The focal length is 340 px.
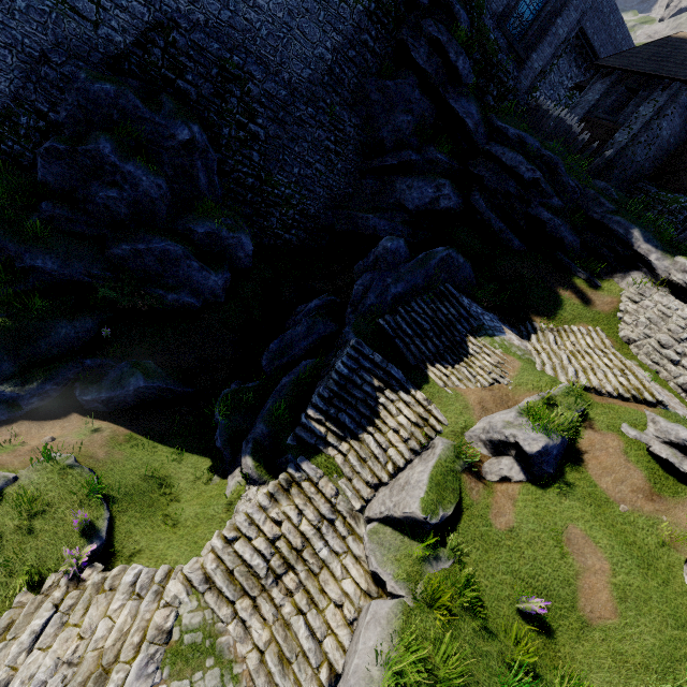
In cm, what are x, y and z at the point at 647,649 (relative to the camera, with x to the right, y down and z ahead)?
(626, 630, 706)

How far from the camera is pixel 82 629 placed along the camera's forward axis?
6625 millimetres

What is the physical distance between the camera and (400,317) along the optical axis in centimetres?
1350

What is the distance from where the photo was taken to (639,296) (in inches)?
608

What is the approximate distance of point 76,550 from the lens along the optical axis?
7695 millimetres

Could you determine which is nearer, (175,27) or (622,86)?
(175,27)

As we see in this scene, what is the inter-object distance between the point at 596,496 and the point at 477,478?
3065 mm

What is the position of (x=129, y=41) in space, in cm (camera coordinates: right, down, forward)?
(-790, -1115, 1267)

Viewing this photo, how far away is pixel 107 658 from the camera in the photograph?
6.26m

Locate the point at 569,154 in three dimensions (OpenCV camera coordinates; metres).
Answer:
(11.37, -9.53, 17.28)

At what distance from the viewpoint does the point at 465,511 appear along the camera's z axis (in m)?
8.90

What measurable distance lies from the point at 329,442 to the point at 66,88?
15.7 m

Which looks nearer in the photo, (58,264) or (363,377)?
(363,377)

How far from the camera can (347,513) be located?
29.2 ft

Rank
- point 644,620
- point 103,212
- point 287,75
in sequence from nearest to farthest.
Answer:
point 644,620 < point 103,212 < point 287,75

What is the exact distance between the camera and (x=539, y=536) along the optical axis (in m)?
8.50

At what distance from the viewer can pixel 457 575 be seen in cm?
788

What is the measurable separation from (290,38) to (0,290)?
14242 millimetres

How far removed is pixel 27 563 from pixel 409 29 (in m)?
21.7

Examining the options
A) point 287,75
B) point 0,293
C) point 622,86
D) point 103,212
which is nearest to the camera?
point 0,293

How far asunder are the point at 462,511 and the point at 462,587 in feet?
5.67

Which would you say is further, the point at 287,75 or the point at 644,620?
the point at 287,75

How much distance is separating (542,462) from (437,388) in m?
3.68
